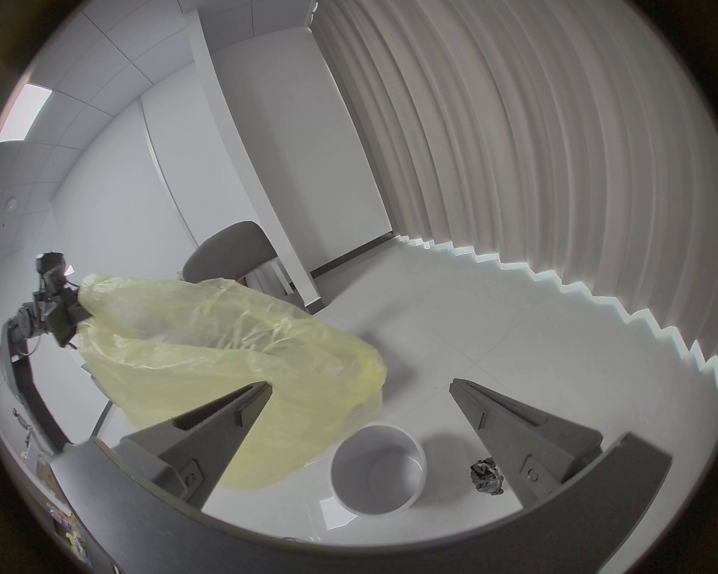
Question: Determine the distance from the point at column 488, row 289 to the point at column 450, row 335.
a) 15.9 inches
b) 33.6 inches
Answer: a) 15.9 inches

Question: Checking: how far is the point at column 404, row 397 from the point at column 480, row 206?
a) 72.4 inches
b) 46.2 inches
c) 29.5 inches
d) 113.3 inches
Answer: b) 46.2 inches

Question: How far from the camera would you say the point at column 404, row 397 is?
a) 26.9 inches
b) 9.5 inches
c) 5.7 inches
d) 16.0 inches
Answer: a) 26.9 inches

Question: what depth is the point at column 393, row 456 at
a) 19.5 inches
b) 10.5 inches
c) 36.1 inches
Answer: a) 19.5 inches

